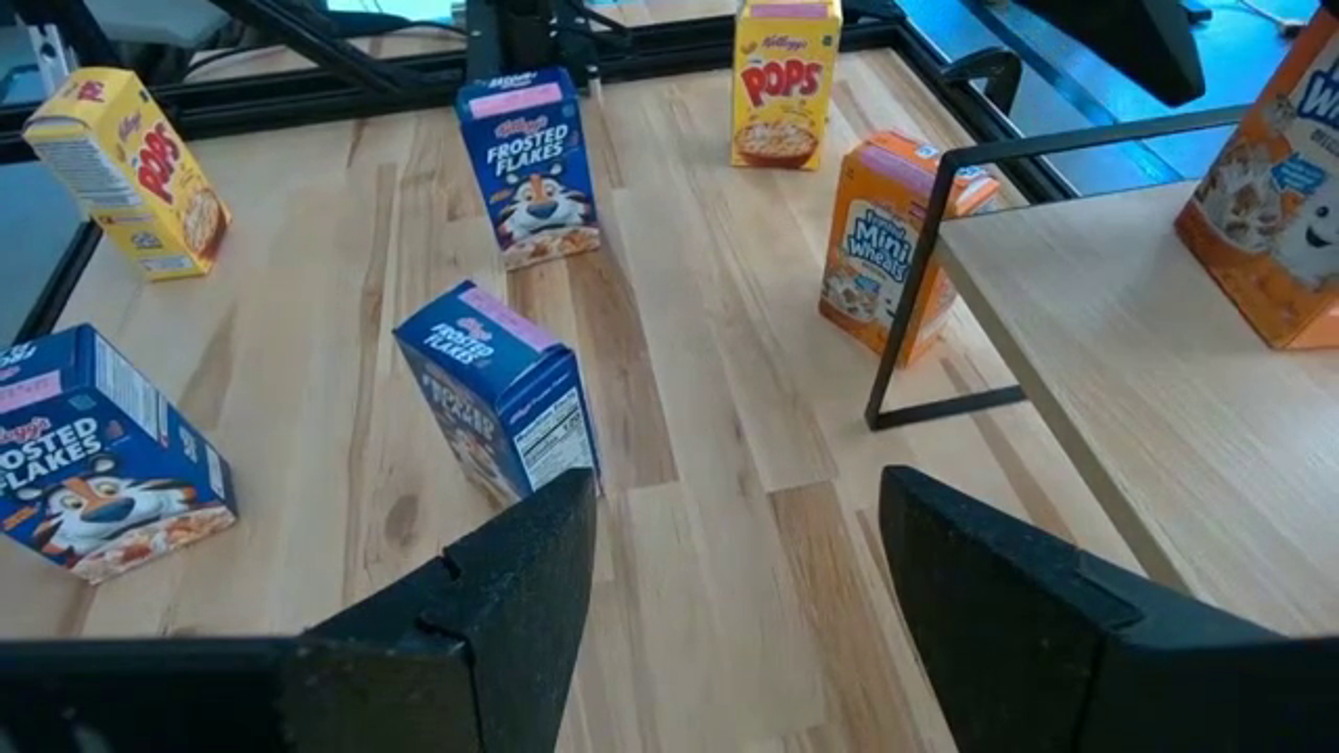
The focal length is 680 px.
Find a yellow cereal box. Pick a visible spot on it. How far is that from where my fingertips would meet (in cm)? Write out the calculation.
Where the fingertips would meet: at (748, 493), depth: about 10.9 cm
Yellow cereal box: at (99, 134), depth: about 41.5 cm
Ahead = object depth - fingertip depth = 41.5 - 10.9 = 30.6 cm
Right of the fingertips: about -37.1 cm
Down from the fingertips: about -16.9 cm
Straight-line distance = sqrt(ahead^2 + right^2 + down^2) = sqrt(30.6^2 + (-37.1)^2 + (-16.9)^2) = 51.0 cm
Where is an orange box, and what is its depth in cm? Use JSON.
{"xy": [890, 166], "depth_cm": 35.6}
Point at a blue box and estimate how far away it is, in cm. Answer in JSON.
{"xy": [490, 364], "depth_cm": 27.6}
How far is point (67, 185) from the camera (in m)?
0.43
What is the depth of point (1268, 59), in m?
2.38
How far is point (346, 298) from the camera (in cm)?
48.5
